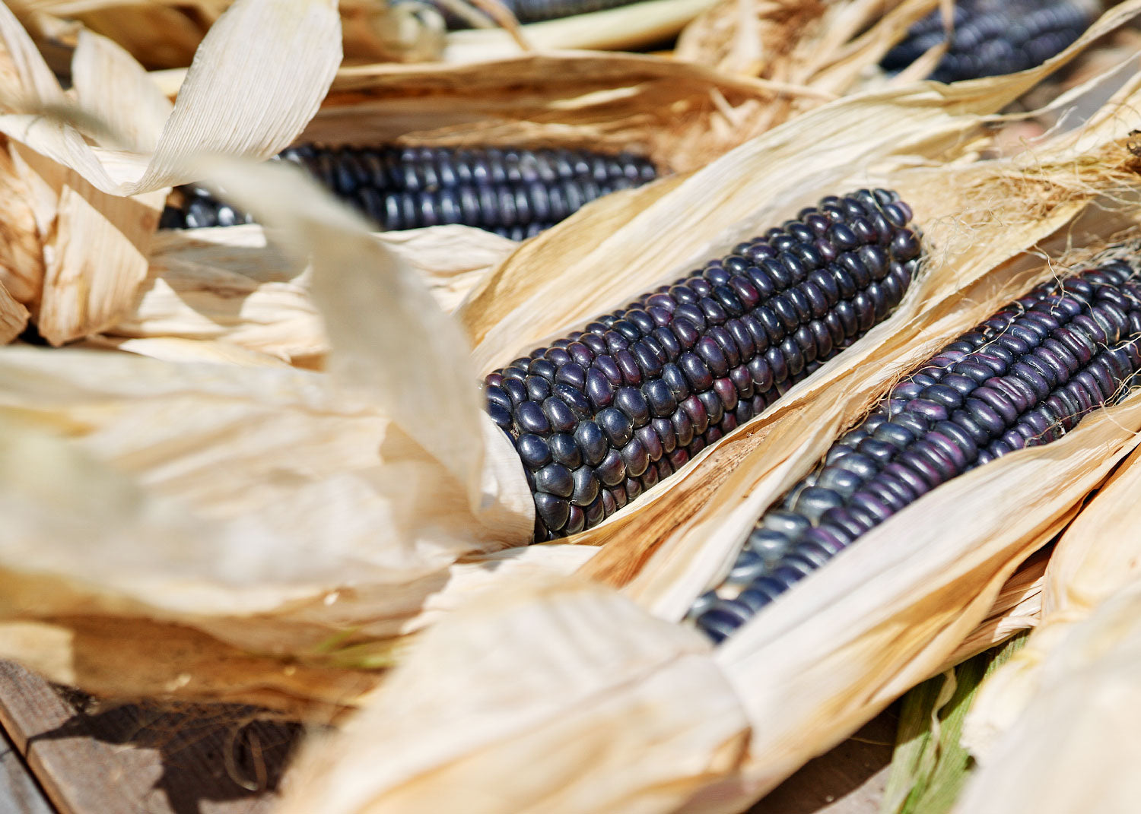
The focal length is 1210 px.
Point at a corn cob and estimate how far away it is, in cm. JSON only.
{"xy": [445, 186], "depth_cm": 40.9}
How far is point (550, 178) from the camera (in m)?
0.425
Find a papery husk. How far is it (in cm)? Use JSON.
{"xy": [278, 285], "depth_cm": 35.4}
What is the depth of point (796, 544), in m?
0.274
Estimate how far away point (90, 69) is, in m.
0.347
